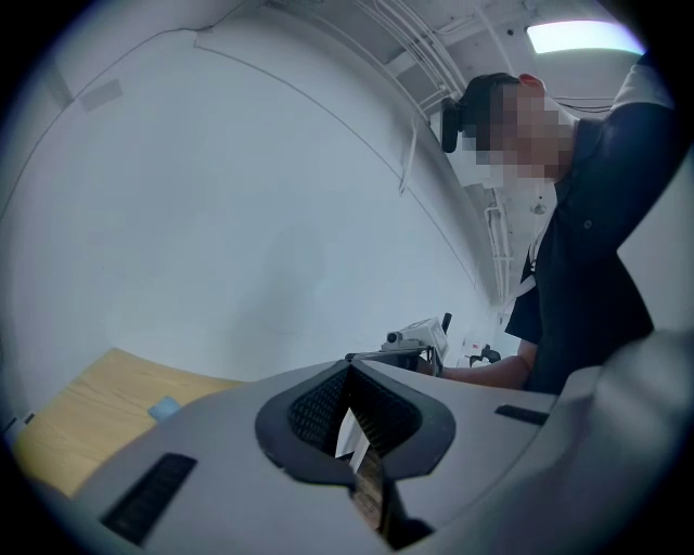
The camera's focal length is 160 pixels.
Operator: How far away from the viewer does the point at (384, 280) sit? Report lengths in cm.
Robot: roughly 97.7 cm
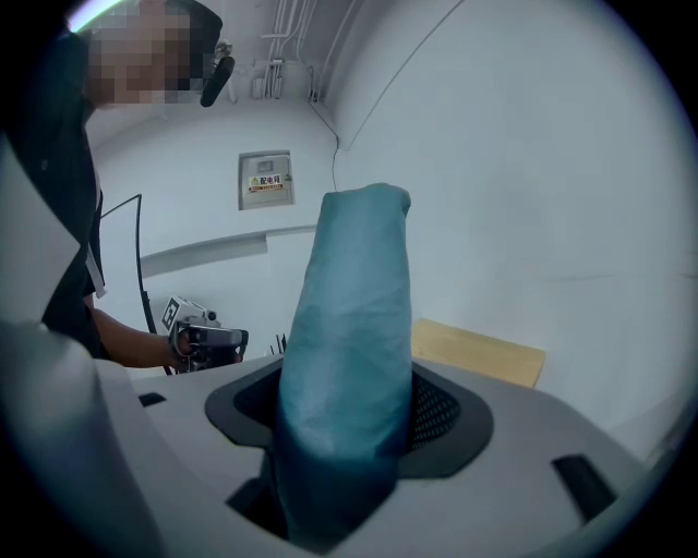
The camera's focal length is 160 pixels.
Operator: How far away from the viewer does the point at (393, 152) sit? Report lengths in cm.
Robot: roughly 80.9 cm
